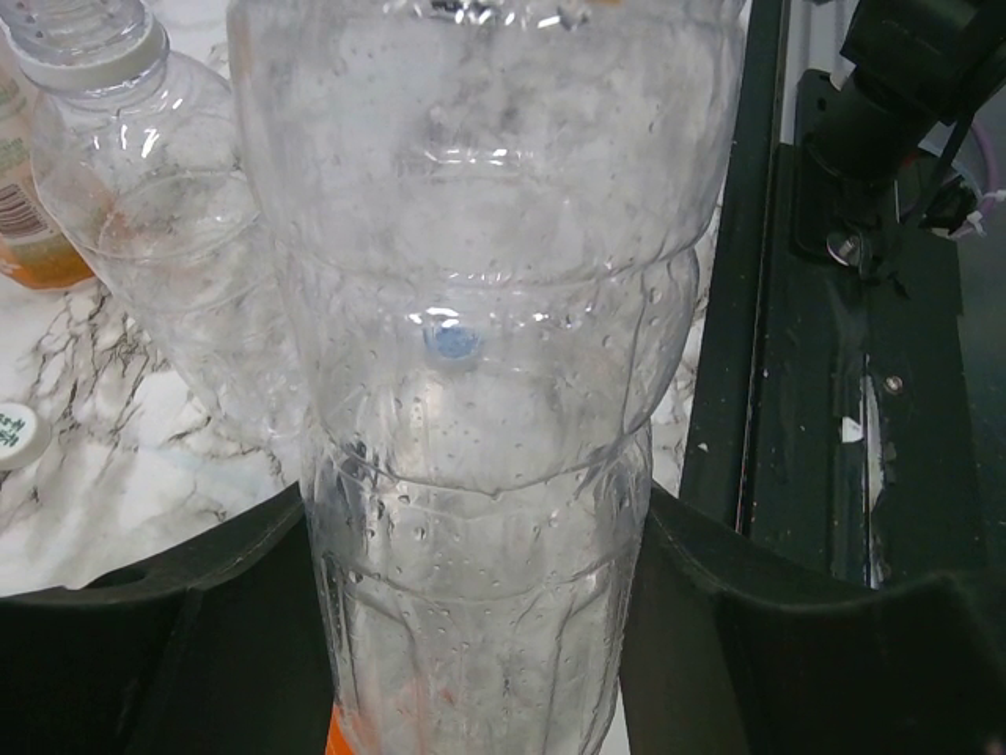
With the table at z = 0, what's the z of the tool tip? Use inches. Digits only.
5.8

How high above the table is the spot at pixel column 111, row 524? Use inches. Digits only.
0.0

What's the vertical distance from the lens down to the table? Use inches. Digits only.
11.3

